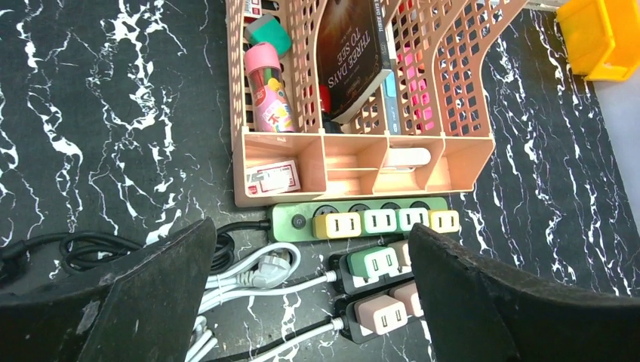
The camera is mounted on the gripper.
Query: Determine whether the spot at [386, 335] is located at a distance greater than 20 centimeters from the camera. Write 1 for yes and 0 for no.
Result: 1
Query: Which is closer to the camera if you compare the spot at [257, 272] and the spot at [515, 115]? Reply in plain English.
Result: Weighing the spot at [257, 272] against the spot at [515, 115] for camera distance, the nearer is the spot at [257, 272].
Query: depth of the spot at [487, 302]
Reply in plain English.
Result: The distance from the camera to the spot at [487, 302] is 8.0 centimeters.
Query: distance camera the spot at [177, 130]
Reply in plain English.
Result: The estimated depth of the spot at [177, 130] from the camera is 38.0 centimeters.
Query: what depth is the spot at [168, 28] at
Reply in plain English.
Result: Measured from the camera, the spot at [168, 28] is 39.9 centimeters away.
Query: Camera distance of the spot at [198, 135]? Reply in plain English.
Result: The spot at [198, 135] sits 38.7 centimeters from the camera.
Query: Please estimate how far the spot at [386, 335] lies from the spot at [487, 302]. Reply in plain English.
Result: The actual distance between the spot at [386, 335] and the spot at [487, 302] is close to 38.2 centimeters.
